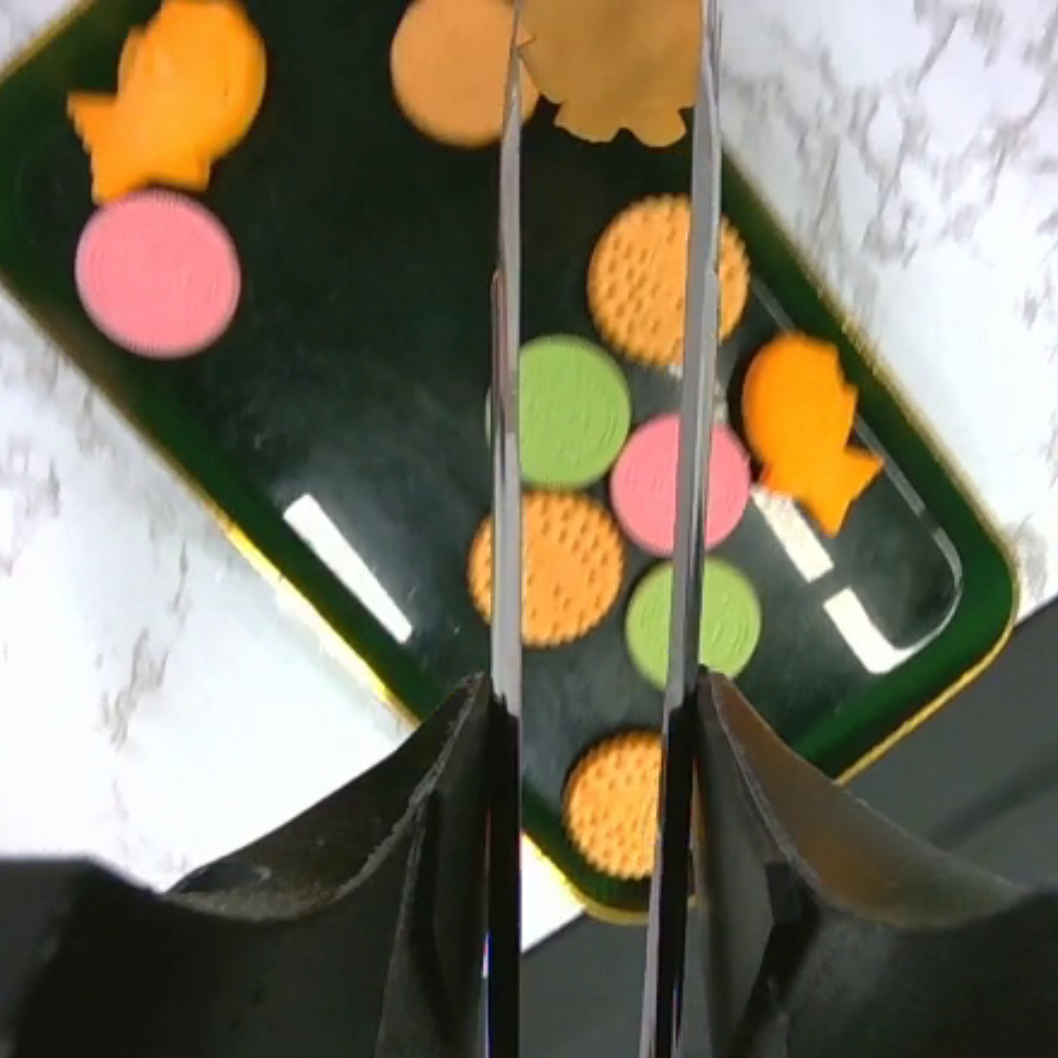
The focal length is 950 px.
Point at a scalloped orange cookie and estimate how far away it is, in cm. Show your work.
Position in the image: (614, 782)
Edge pixels: (606, 873), (615, 736)
Span in pixels = sqrt((615 - 606)^2 + (873 - 736)^2) = 137 px
True span: about 4.7 cm
Distance = focal length * true span / span in pixels = 950 * 4.7 / 137 = 32.6 cm
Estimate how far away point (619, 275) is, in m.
0.28
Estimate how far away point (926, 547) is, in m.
0.32
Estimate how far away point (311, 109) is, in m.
0.27
